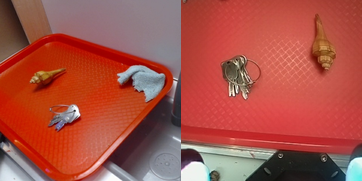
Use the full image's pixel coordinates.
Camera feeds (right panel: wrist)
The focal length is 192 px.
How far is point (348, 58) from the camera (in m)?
0.288
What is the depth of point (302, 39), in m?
0.292
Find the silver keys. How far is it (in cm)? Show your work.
Location: (238, 75)
Edges: (236, 56), (248, 96)
Size in pixels = sqrt((248 - 236)^2 + (96 - 56)^2) = 42 px
Actual size ≈ 6.0 cm
Distance from the camera = focal length * actual size / size in pixels = 192 * 6.0 / 42 = 27.4 cm
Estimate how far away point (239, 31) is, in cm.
29.4
